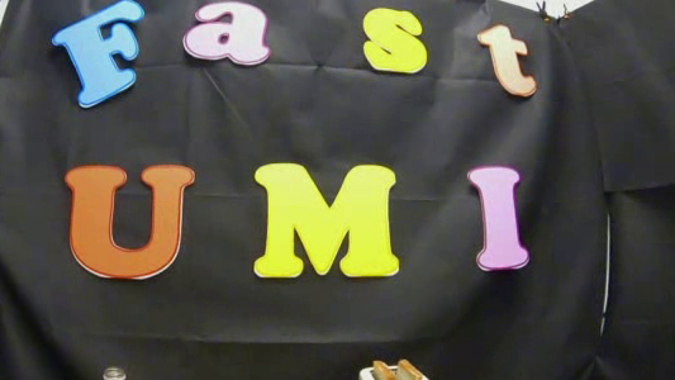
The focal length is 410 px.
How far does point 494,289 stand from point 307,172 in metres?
0.541

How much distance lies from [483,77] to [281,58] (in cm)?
53.6

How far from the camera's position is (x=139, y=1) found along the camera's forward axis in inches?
36.86

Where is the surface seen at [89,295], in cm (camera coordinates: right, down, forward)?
(-54.6, 26.5, 74.9)

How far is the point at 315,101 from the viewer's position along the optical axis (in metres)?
0.951

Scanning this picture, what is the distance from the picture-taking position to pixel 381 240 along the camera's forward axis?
0.922 m

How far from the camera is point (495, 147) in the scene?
38.66 inches

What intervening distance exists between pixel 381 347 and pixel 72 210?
0.805 metres

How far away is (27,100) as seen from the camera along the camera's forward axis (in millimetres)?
803

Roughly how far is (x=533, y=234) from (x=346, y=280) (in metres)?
0.488

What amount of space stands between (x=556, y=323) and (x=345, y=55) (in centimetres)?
92.4

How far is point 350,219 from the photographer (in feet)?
3.001

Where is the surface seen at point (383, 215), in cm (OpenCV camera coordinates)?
(10.7, 6.6, 93.4)

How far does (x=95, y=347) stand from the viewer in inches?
28.56

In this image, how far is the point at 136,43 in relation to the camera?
35.24 inches

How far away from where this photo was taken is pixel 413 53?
1035mm

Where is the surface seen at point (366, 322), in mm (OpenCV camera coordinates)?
(77, 333, 874)

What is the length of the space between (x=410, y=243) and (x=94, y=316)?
2.473 ft
